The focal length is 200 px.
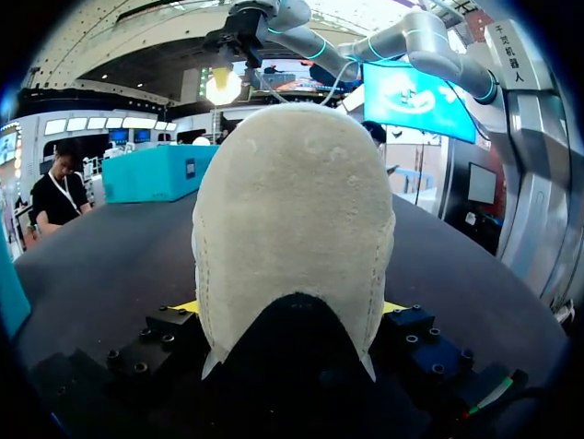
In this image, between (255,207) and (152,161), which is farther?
(152,161)

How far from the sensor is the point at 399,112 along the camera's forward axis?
4.138ft

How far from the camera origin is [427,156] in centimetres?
257.0

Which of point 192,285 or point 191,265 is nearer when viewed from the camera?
point 192,285

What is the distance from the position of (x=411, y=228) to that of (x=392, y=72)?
1.644m

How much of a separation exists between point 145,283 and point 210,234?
0.520 ft

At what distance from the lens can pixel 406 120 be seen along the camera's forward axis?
1.249m

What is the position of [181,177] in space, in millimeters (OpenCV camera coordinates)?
(-287, -111, 444)

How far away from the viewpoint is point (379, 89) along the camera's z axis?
1276mm

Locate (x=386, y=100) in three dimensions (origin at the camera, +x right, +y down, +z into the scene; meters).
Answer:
(0.795, -1.012, 1.280)

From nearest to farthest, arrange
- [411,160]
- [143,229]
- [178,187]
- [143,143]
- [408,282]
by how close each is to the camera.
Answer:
[408,282], [143,229], [178,187], [411,160], [143,143]

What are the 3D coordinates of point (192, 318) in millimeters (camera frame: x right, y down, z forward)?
(-43, 42, 68)

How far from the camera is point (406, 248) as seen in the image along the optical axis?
23.7 centimetres

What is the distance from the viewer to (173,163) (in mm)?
397

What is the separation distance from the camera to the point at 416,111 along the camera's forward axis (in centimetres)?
117.7

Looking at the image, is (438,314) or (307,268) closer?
(307,268)

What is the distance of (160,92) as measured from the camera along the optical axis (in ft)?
13.813

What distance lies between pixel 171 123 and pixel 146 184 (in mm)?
6325

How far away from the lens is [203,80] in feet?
14.131

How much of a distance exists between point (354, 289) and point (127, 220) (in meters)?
0.421

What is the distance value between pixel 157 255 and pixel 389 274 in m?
0.266

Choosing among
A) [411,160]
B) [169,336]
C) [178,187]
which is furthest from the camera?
[411,160]

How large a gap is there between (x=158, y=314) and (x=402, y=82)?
1883 millimetres
